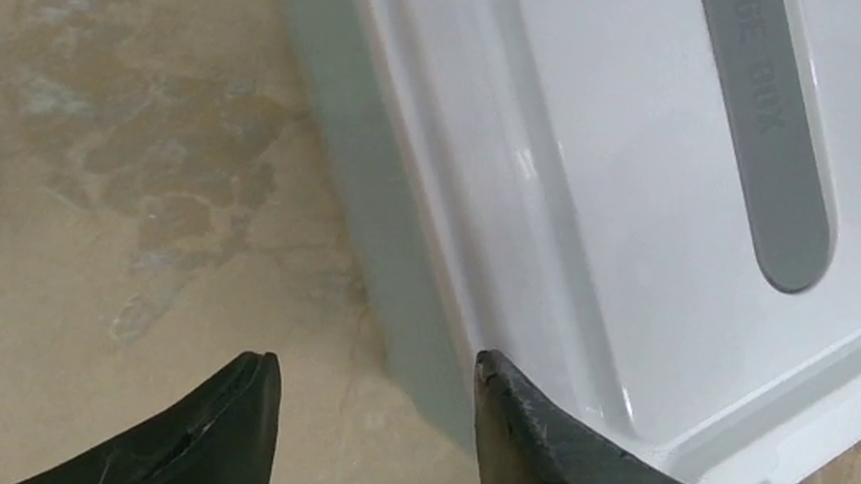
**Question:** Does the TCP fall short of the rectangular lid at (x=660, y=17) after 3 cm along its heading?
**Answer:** Yes.

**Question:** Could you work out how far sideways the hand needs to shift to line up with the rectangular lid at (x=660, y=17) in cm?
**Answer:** right by 7.2

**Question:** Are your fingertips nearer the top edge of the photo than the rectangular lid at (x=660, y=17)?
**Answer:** No.

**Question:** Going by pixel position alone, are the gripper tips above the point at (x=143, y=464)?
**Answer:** Yes.

